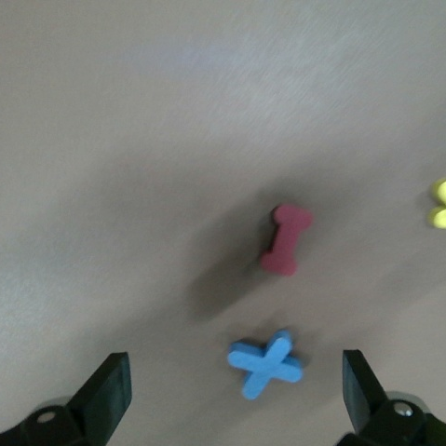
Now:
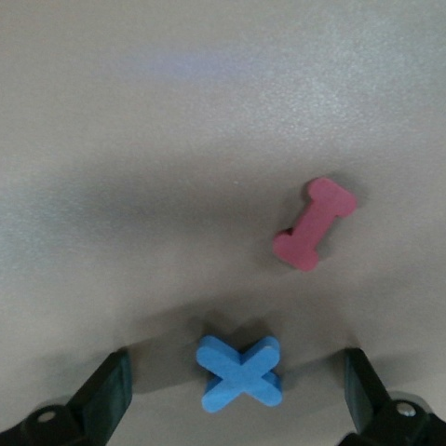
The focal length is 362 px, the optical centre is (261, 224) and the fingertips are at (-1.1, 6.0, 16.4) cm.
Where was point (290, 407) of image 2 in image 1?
[309, 379]
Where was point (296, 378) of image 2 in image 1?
[308, 356]
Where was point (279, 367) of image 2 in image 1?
[293, 350]
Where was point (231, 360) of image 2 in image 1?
[255, 356]
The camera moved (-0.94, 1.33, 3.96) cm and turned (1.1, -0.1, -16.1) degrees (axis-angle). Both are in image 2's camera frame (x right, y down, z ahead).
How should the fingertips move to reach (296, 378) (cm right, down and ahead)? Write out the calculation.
Same point in image 1: (308, 356)
Lens distortion: small
Without the rotation = (308, 356) rotated by (-1.1, 0.1, 16.1) degrees = (269, 372)
Parallax in x = 269 - 296 = -27 px
Pixels from centre = 269 - 261 = 8 px
Depth = (focal length * move right - pixels from centre * move ahead) / parallax = (362 * (-0.94) - 8 * 3.96) / (-27) = (-340.28 - 31.68) / (-27) = -371.96 / (-27) = 13.8 cm
Right of the camera = (x - centre x) * depth / focal length = (296 - 261) * 13.8 / 362 = 1.3 cm
Down from the camera = (y - centre y) * depth / focal length = (378 - 224) * 13.8 / 362 = 5.9 cm
Offset = (right, down, depth) - fingertips = (1.3, 5.9, 13.8) - (-1.1, 6.0, 16.4) = (2.4, -0.1, -2.6) cm
Would closing now pinch that exact spot? maybe
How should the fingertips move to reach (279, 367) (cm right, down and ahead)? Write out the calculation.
Same point in image 1: (293, 350)
Lens distortion: small
Without the rotation = (293, 350) rotated by (-1.1, 0.1, 16.1) degrees = (256, 362)
Parallax in x = 256 - 279 = -23 px
Pixels from centre = 256 - 261 = -5 px
Depth = (focal length * move right - pixels from centre * move ahead) / parallax = (362 * (-0.94) - (-5) * 3.96) / (-23) = (-340.28 - (-19.8)) / (-23) = -320.48 / (-23) = 13.9 cm
Right of the camera = (x - centre x) * depth / focal length = (279 - 261) * 13.9 / 362 = 0.7 cm
Down from the camera = (y - centre y) * depth / focal length = (367 - 224) * 13.9 / 362 = 5.5 cm
Offset = (right, down, depth) - fingertips = (0.7, 5.5, 13.9) - (-1.1, 6.0, 16.4) = (1.8, -0.5, -2.5) cm
Would closing now pinch that exact spot? yes
